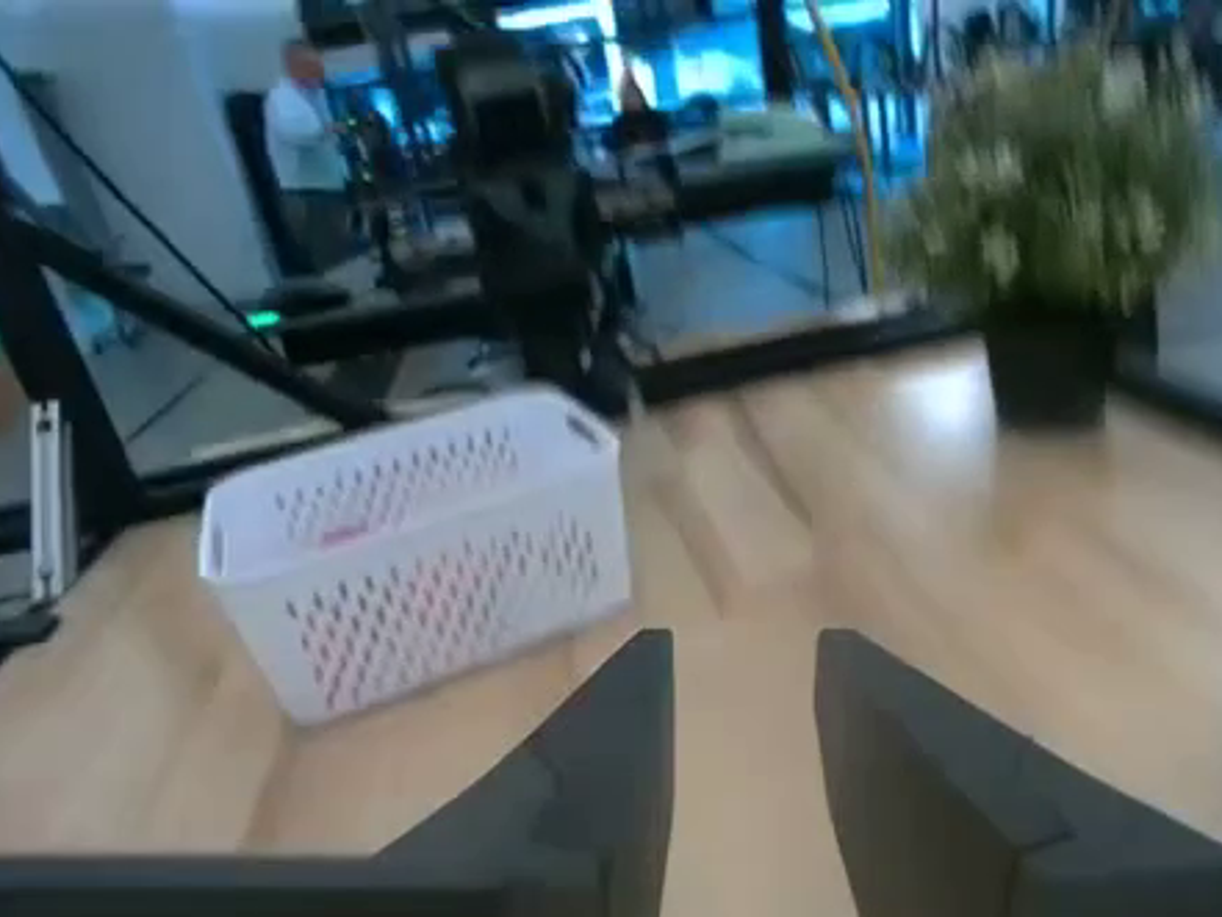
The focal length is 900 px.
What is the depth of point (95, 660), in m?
0.509
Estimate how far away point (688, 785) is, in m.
0.336
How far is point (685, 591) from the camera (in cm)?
46.6
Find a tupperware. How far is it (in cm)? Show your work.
Pixel: (428, 555)
Edges: (228, 615), (618, 489)
Apparent span = √((618 − 228)² + (615 − 489)²) = 410 px
Physical span ≈ 17.6 cm
Depth = focal length × physical span ÷ apparent span = 900 × 17.6 ÷ 410 = 38.6 cm
